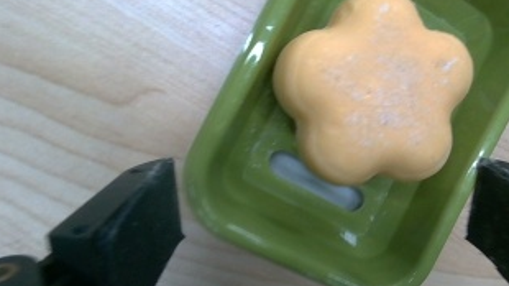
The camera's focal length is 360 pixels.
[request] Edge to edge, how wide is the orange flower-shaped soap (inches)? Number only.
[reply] 2.3
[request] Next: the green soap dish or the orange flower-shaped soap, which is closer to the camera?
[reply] orange flower-shaped soap
